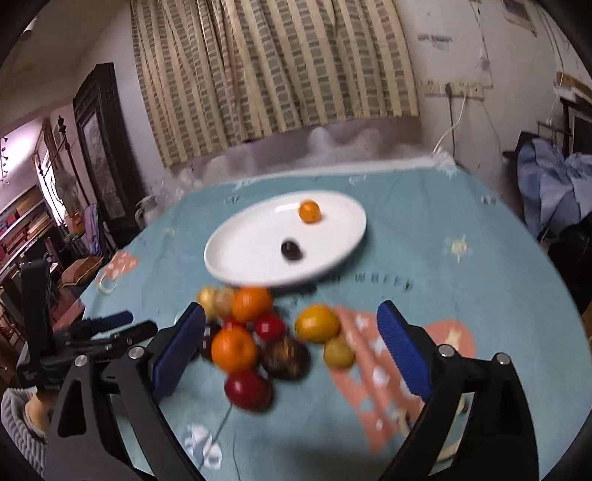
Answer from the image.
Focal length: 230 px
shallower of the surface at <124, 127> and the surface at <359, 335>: the surface at <359, 335>
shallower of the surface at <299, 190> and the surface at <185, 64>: the surface at <299, 190>
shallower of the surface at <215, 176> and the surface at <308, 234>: the surface at <308, 234>
